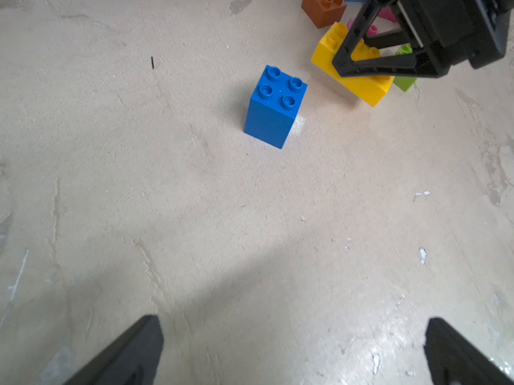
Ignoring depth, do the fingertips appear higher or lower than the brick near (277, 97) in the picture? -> The fingertips are lower in the picture.
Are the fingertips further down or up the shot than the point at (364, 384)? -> The fingertips are further up in the shot.
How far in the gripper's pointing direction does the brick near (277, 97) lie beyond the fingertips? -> The approach depth from the fingertips to the brick near (277, 97) is about 12.0 cm.
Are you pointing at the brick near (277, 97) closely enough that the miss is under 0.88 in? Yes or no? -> no
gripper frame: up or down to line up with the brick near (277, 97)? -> In the end effector's frame, pointing straight at the brick near (277, 97) requires the gripper to move up.
